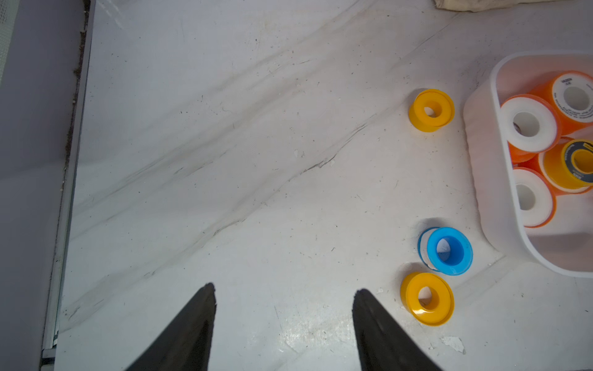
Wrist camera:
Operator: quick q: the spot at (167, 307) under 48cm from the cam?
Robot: Yes.
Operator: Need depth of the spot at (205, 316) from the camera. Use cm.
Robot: 8.1
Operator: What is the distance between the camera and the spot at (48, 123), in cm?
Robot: 35.6
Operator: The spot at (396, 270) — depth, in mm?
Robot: 274
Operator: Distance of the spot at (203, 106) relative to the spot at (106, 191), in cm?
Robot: 19.0
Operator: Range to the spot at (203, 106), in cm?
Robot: 33.7
